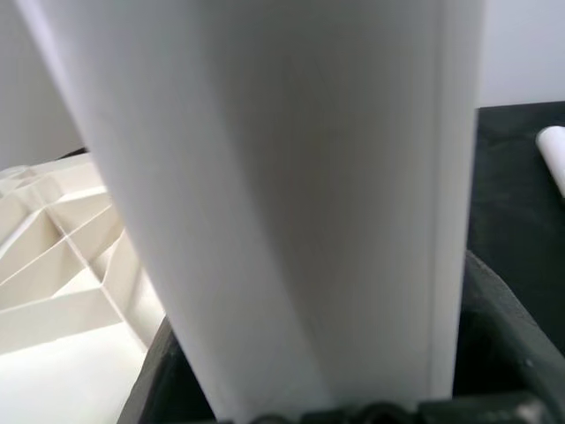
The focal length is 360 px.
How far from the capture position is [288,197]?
48 mm

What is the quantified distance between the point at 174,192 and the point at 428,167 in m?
0.035

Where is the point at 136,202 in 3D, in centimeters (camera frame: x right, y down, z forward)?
(-2.1, -0.1, 5.0)

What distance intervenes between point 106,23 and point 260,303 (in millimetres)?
42

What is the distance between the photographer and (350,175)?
0.047 metres

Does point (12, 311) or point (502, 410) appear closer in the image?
point (502, 410)

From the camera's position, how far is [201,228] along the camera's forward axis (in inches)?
1.97

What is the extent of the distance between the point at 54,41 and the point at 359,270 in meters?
0.049

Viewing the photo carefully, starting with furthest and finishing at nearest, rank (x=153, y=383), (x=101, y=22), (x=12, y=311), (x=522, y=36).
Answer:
(x=522, y=36)
(x=12, y=311)
(x=153, y=383)
(x=101, y=22)

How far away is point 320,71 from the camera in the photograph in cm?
4.2

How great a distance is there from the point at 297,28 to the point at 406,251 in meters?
0.034

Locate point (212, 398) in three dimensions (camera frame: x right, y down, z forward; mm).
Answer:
(-13, 34, 63)

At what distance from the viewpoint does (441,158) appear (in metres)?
0.049

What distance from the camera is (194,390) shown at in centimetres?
6.5

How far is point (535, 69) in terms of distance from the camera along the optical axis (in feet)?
1.282

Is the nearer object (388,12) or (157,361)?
(388,12)

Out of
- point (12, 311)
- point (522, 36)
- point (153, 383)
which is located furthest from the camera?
point (522, 36)

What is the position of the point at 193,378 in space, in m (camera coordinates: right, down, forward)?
(-0.017, 0.031, 0.065)

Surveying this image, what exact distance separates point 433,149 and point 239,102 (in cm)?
2.6

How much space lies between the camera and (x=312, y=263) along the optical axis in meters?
0.052

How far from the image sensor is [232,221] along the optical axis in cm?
4.9

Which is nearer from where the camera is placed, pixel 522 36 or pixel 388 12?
pixel 388 12

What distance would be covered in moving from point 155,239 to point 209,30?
1.15 inches
